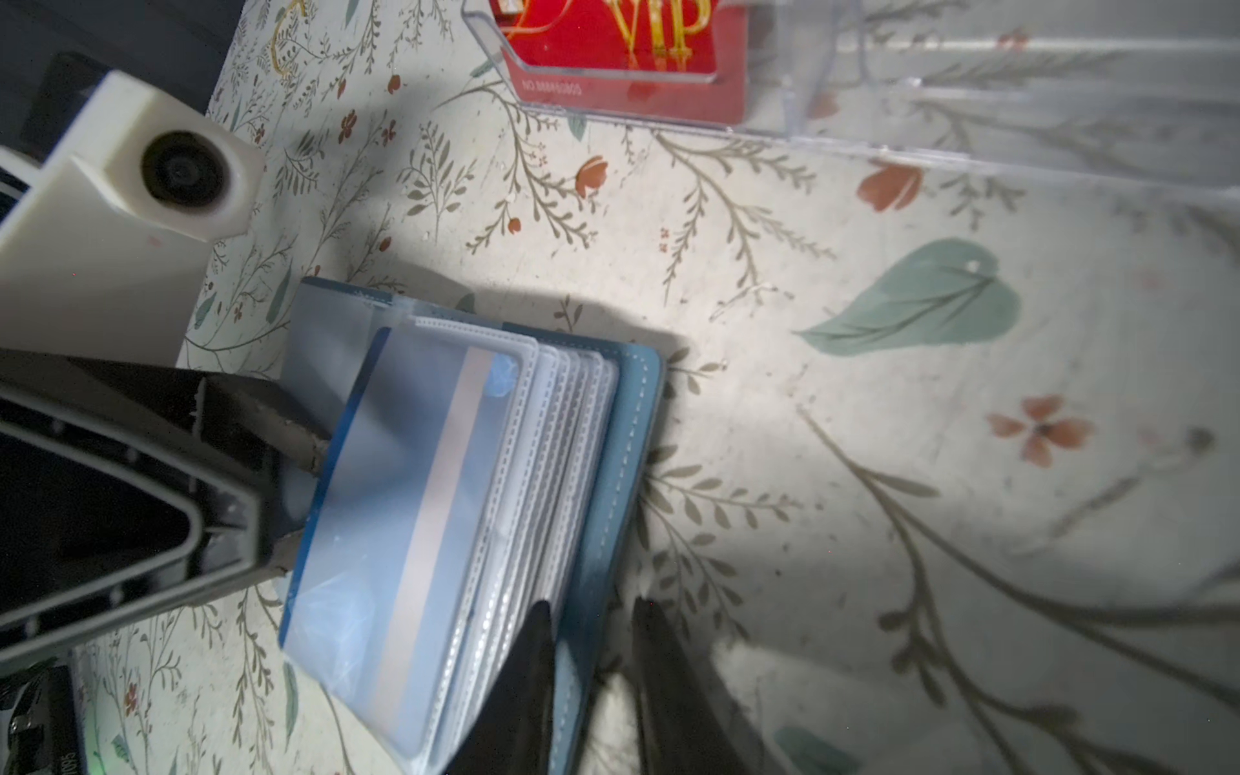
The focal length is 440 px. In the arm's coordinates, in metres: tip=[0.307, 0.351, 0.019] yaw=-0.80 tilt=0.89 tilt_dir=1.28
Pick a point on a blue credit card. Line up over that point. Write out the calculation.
Blue credit card: pixel (402, 491)
Where the gripper would land: (593, 625)
Offset right in the picture ≈ -0.043 m
Offset up in the picture ≈ 0.028 m
Picture right, in the arm's axes = (cos(yaw), sin(yaw)) = (cos(-0.80), sin(-0.80)) = (0.697, -0.717)
Picture up, in the arm's axes = (-sin(yaw), cos(yaw)) = (0.717, 0.697)
Move = offset right · picture right + offset up · picture up = -0.043 · (0.697, -0.717) + 0.028 · (0.717, 0.697) = (-0.010, 0.050) m
Target = tip + move = (0.307, 0.351) + (-0.010, 0.050) = (0.297, 0.401) m
Length of the move = √((-0.010)² + 0.050²) = 0.051 m
Already lined up (within 0.02 m)? 0.051 ≥ 0.02, so no
